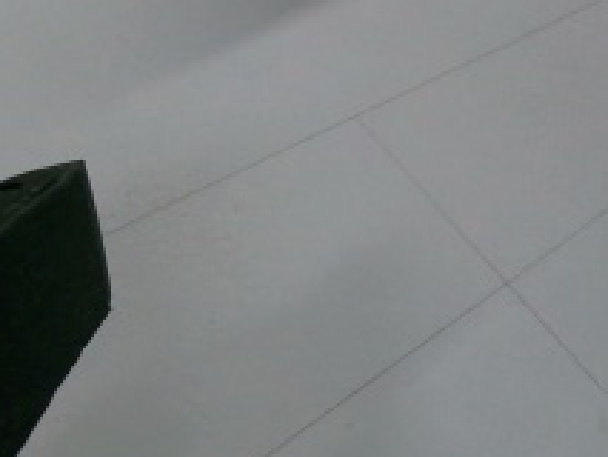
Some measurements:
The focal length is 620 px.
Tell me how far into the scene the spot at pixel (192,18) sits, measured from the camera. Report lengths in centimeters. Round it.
28 centimeters
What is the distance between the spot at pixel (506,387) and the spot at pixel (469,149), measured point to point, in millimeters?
101 millimeters
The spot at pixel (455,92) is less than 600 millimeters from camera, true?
yes
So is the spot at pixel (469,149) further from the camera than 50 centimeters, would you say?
no
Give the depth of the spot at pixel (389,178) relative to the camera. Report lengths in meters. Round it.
0.24 meters
